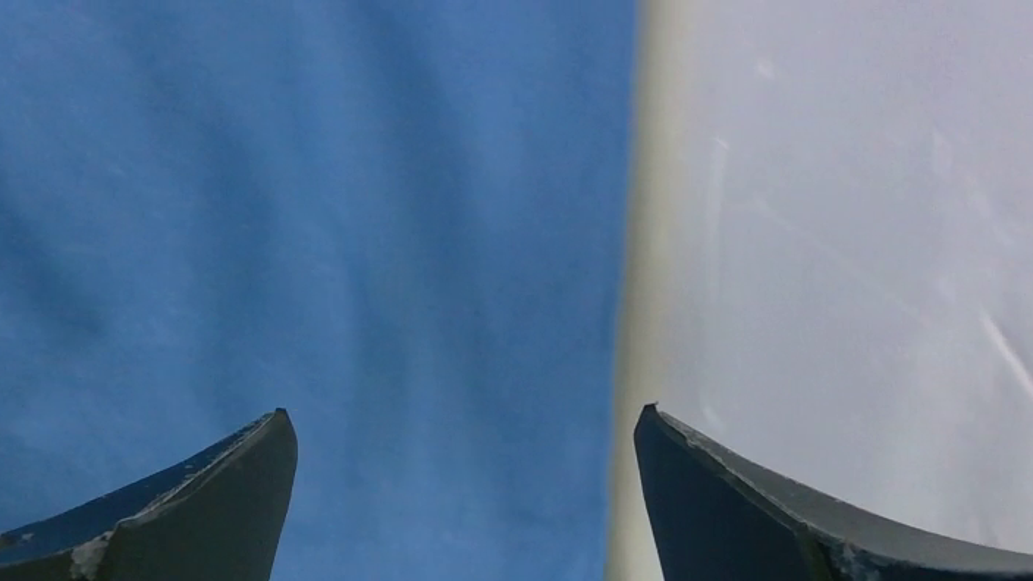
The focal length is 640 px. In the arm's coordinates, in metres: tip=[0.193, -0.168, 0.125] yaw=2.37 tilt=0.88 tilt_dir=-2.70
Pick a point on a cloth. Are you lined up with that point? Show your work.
Cloth: pixel (225, 209)
Where the gripper would land if lowered straight down: (354, 373)
Offset right in the picture ≈ -0.048 m
Offset up in the picture ≈ 0.064 m
Picture right, in the arm's axes = (cos(yaw), sin(yaw)) = (cos(2.37), sin(2.37)) = (-0.717, 0.697)
Picture up, in the arm's axes = (-sin(yaw), cos(yaw)) = (-0.697, -0.717)
Move = offset right × picture right + offset up × picture up = -0.048 × (-0.717, 0.697) + 0.064 × (-0.697, -0.717) = (-0.010, -0.079) m
Target = tip + move = (0.193, -0.168) + (-0.010, -0.079) = (0.183, -0.247) m
Distance to move = √((-0.010)² + (-0.079)²) = 0.080 m
Lined up (within 0.02 m)? 0.080 ≥ 0.02, so no
